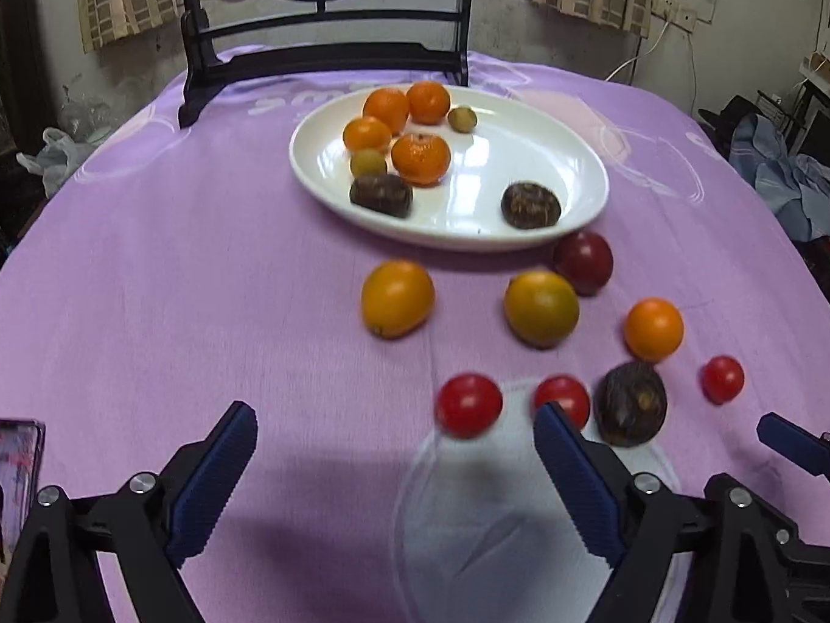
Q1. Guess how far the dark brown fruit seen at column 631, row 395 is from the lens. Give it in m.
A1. 0.153 meters.

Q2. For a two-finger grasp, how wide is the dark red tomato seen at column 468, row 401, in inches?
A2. 1.2 inches.

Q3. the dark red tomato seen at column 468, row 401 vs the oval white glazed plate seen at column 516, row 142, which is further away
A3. The oval white glazed plate.

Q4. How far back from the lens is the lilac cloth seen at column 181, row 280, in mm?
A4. 217 millimeters.

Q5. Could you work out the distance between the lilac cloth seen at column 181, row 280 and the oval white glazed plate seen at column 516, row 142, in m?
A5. 0.312 meters.

